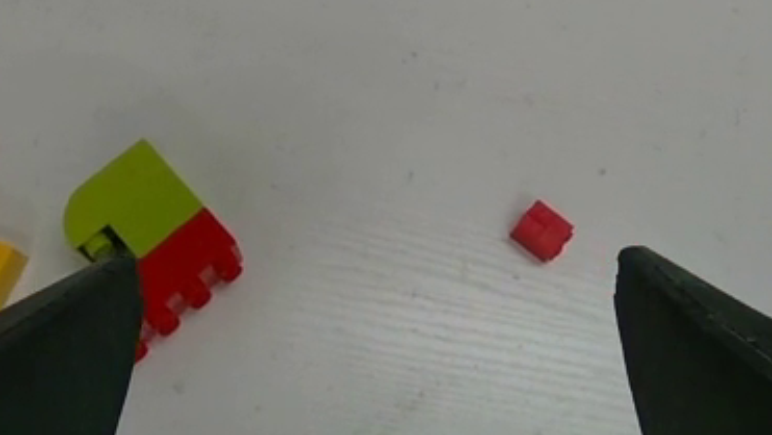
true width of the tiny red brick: 0.9in
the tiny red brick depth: 13.6in
